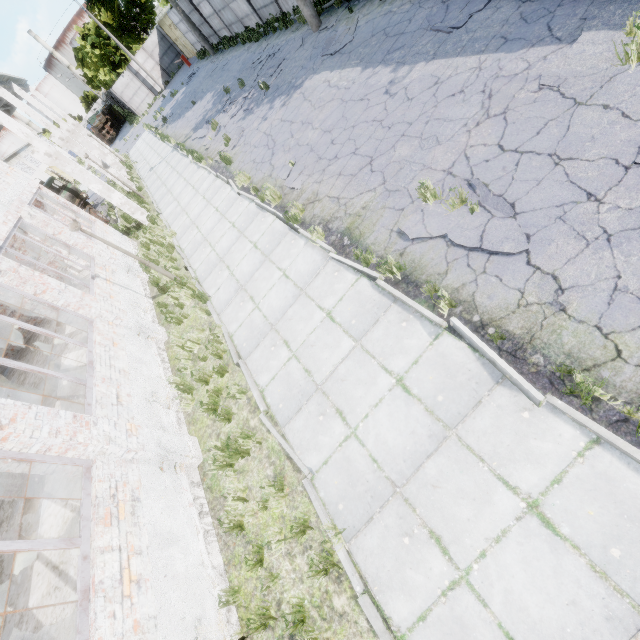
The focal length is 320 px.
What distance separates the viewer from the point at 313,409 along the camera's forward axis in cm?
533

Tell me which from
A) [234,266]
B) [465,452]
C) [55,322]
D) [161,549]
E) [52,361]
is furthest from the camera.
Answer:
[55,322]

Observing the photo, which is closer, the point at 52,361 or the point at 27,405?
the point at 27,405

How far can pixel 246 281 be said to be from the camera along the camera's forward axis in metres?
8.33

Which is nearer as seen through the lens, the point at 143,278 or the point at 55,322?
the point at 143,278

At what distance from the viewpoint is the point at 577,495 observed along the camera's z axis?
10.1 feet

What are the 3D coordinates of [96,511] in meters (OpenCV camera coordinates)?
(-3.06, 2.62, 4.38)

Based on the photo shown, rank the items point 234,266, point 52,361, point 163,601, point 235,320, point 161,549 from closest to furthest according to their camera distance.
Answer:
1. point 163,601
2. point 161,549
3. point 235,320
4. point 234,266
5. point 52,361

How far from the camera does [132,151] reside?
31.3m

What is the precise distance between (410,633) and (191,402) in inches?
226

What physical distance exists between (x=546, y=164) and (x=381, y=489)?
5223 mm

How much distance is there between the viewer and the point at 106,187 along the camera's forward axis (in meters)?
14.9

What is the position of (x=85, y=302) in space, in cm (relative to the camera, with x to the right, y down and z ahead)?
(-589, -44, 804)

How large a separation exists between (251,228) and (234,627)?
28.3 feet

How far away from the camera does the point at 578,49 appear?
5.23m

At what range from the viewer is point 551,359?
3.67 m

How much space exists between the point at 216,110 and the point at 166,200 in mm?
6494

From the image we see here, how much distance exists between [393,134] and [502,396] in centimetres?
626

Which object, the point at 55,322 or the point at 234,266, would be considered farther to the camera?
the point at 55,322

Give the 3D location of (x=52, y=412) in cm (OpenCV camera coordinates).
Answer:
(-410, 142, 490)

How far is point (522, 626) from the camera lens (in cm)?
292

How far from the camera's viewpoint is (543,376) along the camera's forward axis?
3.64 m

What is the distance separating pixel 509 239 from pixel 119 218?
23526 mm
